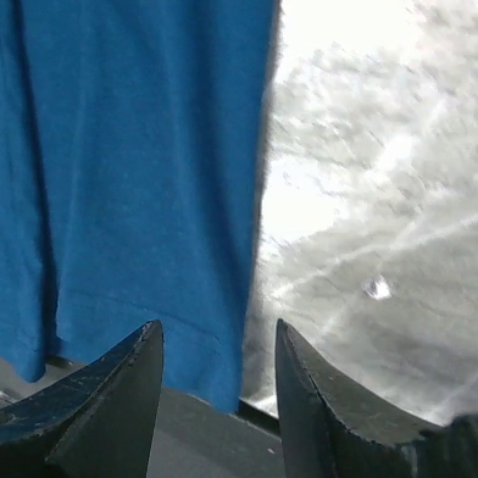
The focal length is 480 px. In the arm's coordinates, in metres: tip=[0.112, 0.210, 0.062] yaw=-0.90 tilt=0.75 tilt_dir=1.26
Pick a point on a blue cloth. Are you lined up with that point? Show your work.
Blue cloth: pixel (73, 124)
Spot straight below the gripper: (283, 288)
Gap right in the image ≈ -0.103 m
Gap up in the image ≈ 0.065 m
Image right, in the arm's axes = (cos(yaw), sin(yaw)) = (cos(-0.90), sin(-0.90)) = (0.622, -0.783)
Image up, in the arm's axes = (-sin(yaw), cos(yaw)) = (0.783, 0.622)
Move = gap right × image right + gap up × image up = -0.103 × (0.622, -0.783) + 0.065 × (0.783, 0.622) = (-0.013, 0.121) m
Goal = tip + move = (0.112, 0.210) + (-0.013, 0.121) = (0.099, 0.331) m
Distance to move = √((-0.013)² + 0.121²) = 0.122 m
Lined up (within 0.02 m)? 0.122 ≥ 0.02, so no
